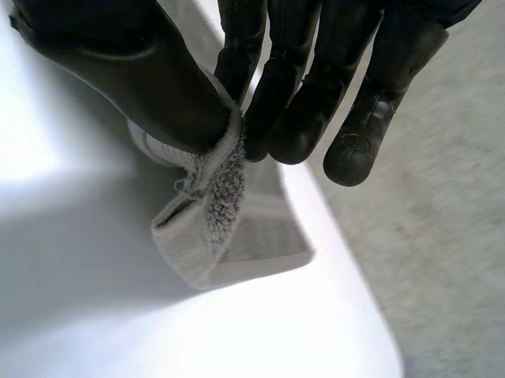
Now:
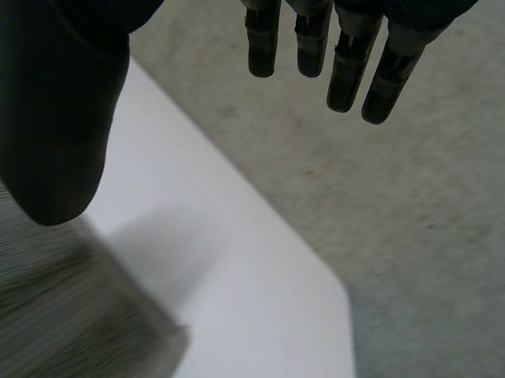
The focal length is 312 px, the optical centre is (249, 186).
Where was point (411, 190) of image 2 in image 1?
out of view
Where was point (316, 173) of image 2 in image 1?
[408, 232]
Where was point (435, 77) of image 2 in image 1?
out of view
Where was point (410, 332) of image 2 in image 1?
out of view
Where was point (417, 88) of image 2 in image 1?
out of view
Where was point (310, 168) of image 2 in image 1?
[403, 225]
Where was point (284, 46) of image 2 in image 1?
[414, 97]
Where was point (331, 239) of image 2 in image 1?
[403, 304]
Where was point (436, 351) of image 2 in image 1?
out of view
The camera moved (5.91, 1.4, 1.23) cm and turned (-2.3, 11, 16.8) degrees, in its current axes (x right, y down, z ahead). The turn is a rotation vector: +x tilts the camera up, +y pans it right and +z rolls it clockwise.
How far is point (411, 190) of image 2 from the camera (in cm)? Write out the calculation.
Same point in image 1: out of view, so can't triangulate
Depth by eye ~ 58.2 cm
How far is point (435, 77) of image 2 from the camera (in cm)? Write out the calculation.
Same point in image 1: out of view, so can't triangulate
Depth by eye ~ 52.2 cm
